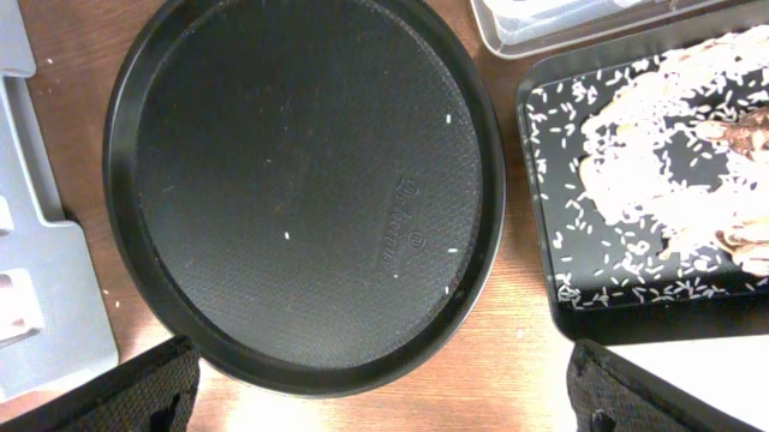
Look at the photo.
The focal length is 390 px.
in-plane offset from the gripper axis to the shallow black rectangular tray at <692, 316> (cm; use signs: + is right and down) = (20, 9)
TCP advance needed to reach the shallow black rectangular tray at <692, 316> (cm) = 13
